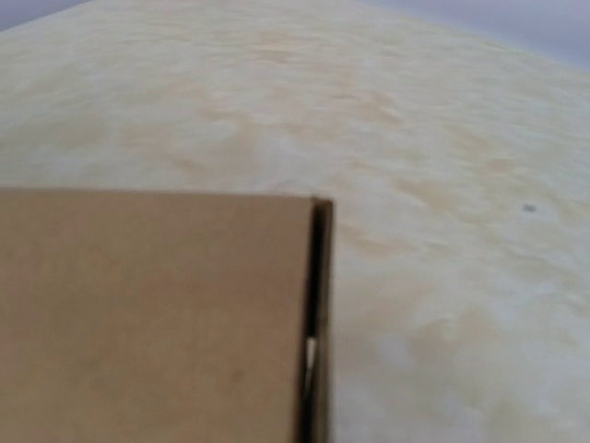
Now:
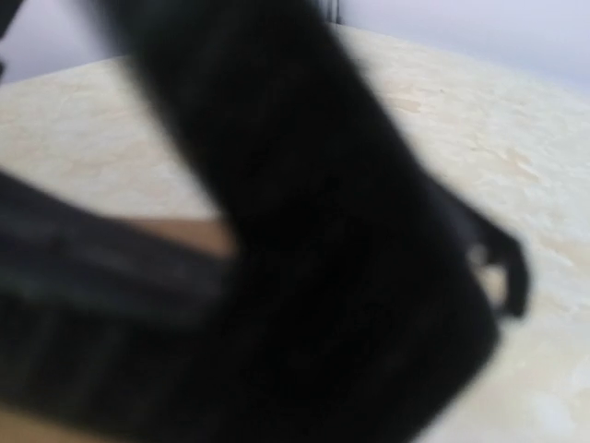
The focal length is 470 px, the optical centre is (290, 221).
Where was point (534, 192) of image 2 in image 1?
[397, 136]
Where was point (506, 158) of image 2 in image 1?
[374, 103]
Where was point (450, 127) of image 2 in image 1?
[322, 76]
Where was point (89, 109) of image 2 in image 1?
out of view
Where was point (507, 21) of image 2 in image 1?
out of view
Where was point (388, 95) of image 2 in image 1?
[264, 47]
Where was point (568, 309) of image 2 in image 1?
[419, 250]
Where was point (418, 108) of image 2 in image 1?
[293, 59]
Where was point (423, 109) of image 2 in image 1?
[297, 59]
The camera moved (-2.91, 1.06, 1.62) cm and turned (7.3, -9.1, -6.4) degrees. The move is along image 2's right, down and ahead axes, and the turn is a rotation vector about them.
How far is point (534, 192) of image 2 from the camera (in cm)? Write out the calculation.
Same point in image 1: (397, 136)
Lens distortion: too large to triangulate
Estimated depth ≈ 25.9 cm
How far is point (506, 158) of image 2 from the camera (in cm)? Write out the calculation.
Same point in image 1: (374, 103)
Lens distortion: too large to triangulate
Estimated depth ≈ 29.6 cm
